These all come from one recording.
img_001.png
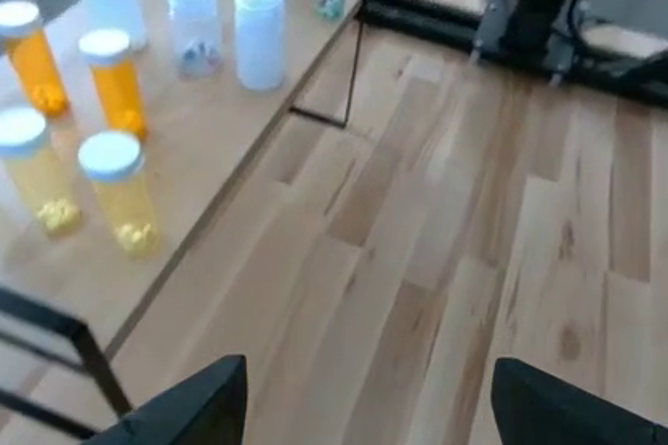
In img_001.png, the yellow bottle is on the left.
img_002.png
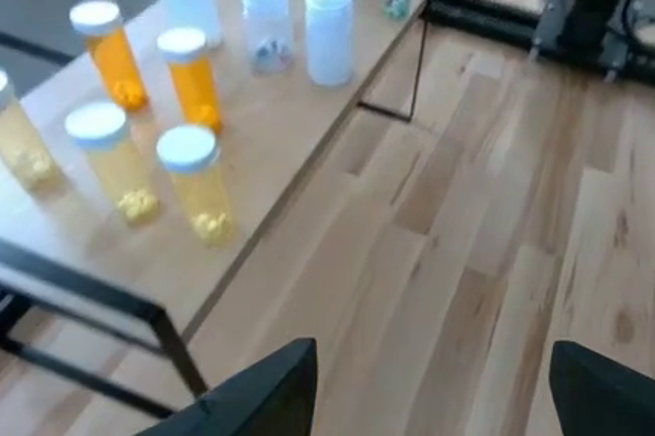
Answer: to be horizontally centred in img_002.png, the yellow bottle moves right.
